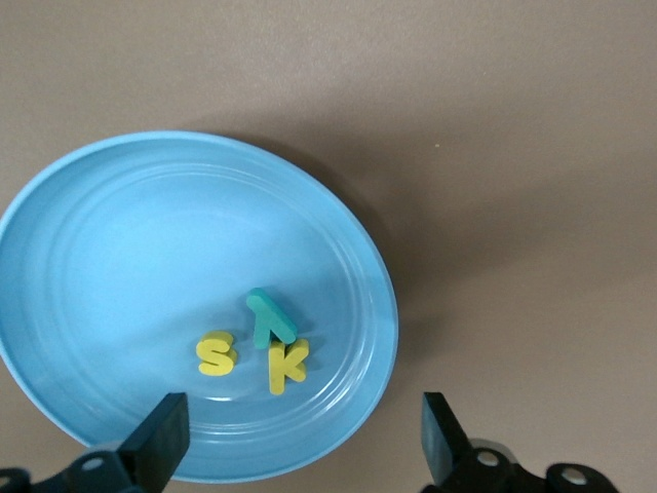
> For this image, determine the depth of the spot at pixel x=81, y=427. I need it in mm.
216
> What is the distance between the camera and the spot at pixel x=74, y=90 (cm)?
17.7
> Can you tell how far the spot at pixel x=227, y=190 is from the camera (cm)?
18.6
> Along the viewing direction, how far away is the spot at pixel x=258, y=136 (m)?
0.185
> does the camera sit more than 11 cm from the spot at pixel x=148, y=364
Yep.
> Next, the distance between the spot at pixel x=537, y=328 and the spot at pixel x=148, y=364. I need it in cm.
21.9
